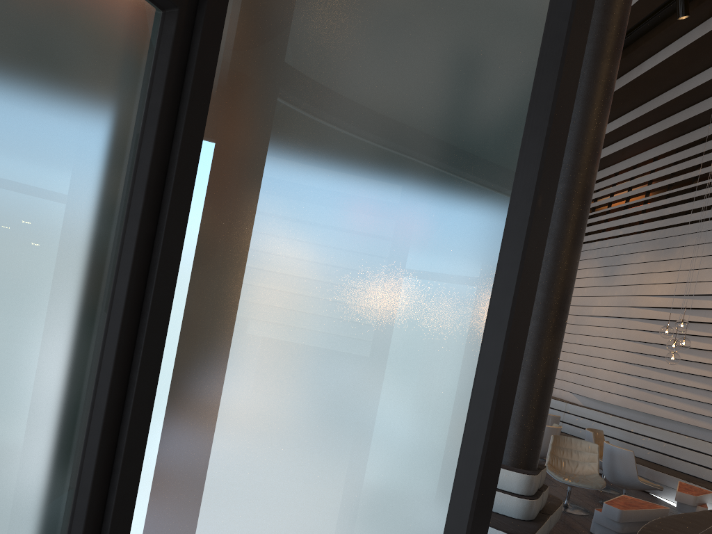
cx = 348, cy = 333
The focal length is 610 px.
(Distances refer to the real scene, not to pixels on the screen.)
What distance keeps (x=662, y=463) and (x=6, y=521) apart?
1000cm

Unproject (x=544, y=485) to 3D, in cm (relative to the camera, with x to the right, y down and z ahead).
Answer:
(175, 136, 546)

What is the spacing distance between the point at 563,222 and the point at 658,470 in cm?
533

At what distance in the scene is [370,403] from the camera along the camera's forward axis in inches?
28.2

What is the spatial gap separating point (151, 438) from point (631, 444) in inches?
398

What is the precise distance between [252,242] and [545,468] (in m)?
5.07

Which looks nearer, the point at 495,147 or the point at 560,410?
the point at 495,147

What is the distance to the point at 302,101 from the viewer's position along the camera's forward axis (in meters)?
0.80

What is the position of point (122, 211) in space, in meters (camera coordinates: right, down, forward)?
(-0.28, -0.15, 0.75)

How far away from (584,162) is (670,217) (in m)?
5.52

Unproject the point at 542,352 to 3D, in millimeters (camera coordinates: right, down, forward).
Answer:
(1596, 155, 5048)

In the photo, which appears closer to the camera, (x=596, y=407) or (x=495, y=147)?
(x=495, y=147)

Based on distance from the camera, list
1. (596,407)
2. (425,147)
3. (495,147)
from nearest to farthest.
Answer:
(495,147) → (425,147) → (596,407)

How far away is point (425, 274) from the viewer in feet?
2.26

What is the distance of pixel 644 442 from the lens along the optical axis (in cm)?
946

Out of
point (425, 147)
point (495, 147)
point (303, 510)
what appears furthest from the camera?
point (303, 510)

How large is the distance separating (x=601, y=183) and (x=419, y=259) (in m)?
12.5

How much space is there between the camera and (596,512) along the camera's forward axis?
6140 millimetres

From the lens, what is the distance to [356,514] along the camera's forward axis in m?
0.71

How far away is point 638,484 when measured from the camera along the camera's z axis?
23.8 feet

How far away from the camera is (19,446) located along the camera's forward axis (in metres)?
0.68

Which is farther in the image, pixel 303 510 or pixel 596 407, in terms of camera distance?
pixel 596 407

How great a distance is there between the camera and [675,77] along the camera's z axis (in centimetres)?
846
